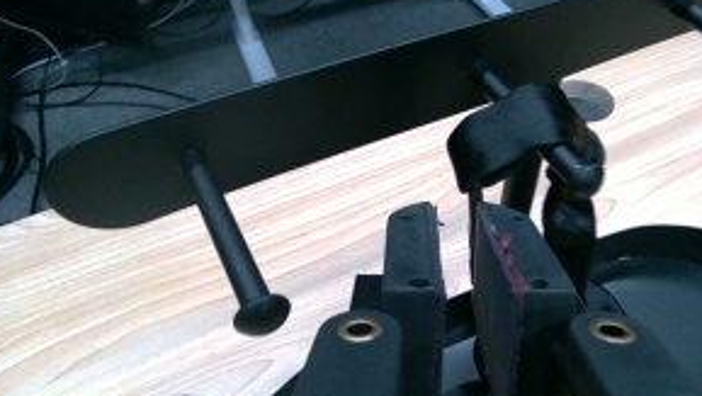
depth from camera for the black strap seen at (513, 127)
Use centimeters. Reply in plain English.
From the viewpoint of this photo, the black strap seen at (513, 127) is 9.2 cm away.
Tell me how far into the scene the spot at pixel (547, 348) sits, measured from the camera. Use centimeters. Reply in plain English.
The range from the camera to the spot at pixel (547, 348) is 7.4 cm.
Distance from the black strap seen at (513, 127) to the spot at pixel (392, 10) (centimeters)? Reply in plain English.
Measured in 3D, the distance from the spot at pixel (392, 10) to the black strap seen at (513, 127) is 169.1 cm.
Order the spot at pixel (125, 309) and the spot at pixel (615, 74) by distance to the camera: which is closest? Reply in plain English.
In this photo, of the spot at pixel (125, 309) and the spot at pixel (615, 74), the one closer to the camera is the spot at pixel (125, 309).
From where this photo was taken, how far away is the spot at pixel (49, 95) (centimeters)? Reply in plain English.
The distance from the camera to the spot at pixel (49, 95) comes out to 158.5 cm.
